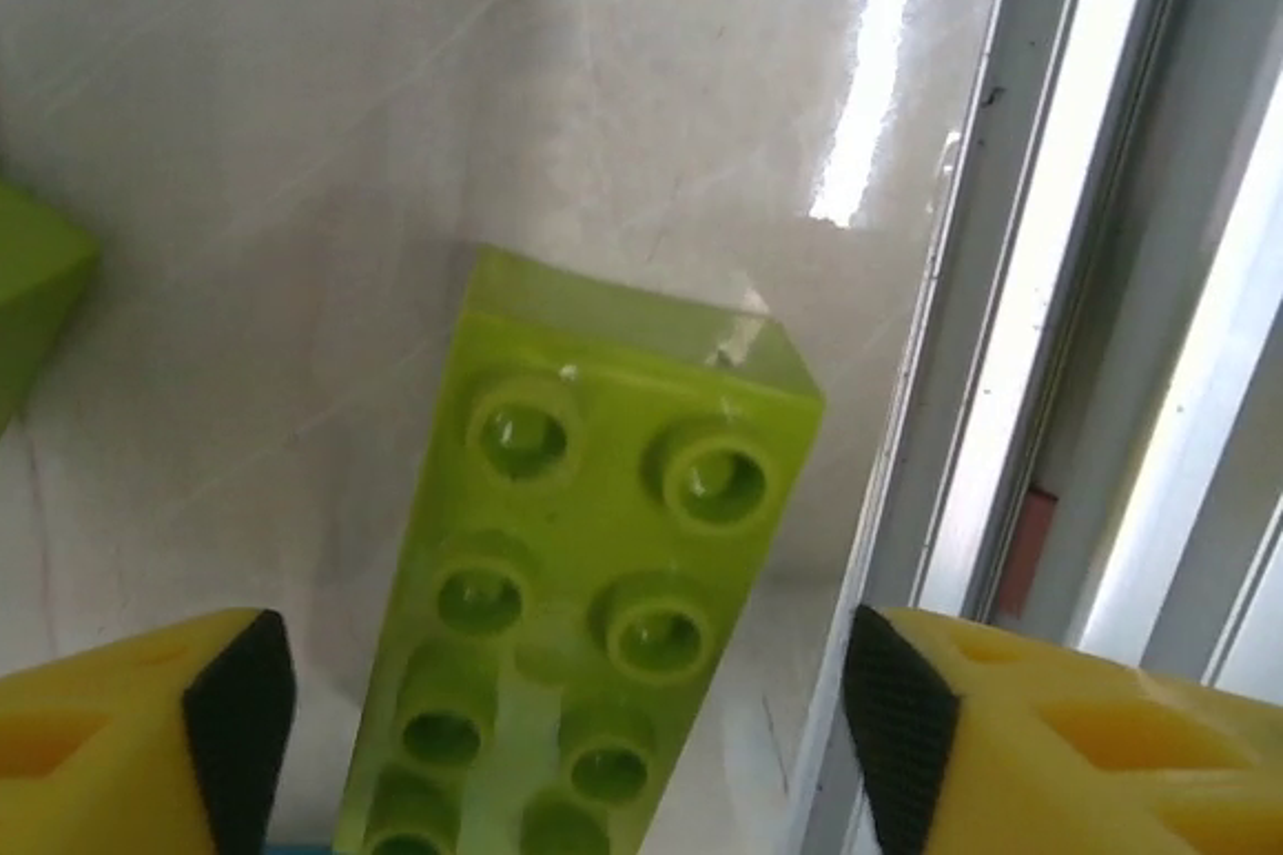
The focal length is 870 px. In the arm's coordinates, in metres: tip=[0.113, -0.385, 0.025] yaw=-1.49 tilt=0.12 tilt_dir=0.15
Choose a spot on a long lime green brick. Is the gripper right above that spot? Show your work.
Long lime green brick: pixel (586, 612)
Going straight down, the gripper lands at: (568, 655)
Error right in the picture ≈ 0.001 m
Error up in the picture ≈ 0.014 m
Picture right, in the arm's axes = (cos(yaw), sin(yaw)) = (cos(-1.49), sin(-1.49)) = (0.081, -0.997)
Picture up, in the arm's axes = (-sin(yaw), cos(yaw)) = (0.997, 0.081)
Move = error right · picture right + error up · picture up = 0.001 · (0.081, -0.997) + 0.014 · (0.997, 0.081) = (0.014, 0.000) m
Goal = tip + move = (0.113, -0.385) + (0.014, 0.000) = (0.127, -0.385) m
Length of the move = √(0.014² + 0.000²) = 0.014 m
Lined up (within 0.02 m)? 0.014 < 0.02, so yes
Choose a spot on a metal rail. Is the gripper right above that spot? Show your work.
Metal rail: pixel (1018, 235)
Going straight down, the gripper lands at: (568, 655)
Error right in the picture ≈ 0.046 m
Error up in the picture ≈ 0.043 m
Picture right, in the arm's axes = (cos(yaw), sin(yaw)) = (cos(-1.49), sin(-1.49)) = (0.081, -0.997)
Picture up, in the arm's axes = (-sin(yaw), cos(yaw)) = (0.997, 0.081)
Move = error right · picture right + error up · picture up = 0.046 · (0.081, -0.997) + 0.043 · (0.997, 0.081) = (0.047, -0.042) m
Goal = tip + move = (0.113, -0.385) + (0.047, -0.042) = (0.160, -0.427) m
Length of the move = √(0.047² + (-0.042)²) = 0.063 m
Lined up (within 0.02 m)? 0.063 ≥ 0.02, so no
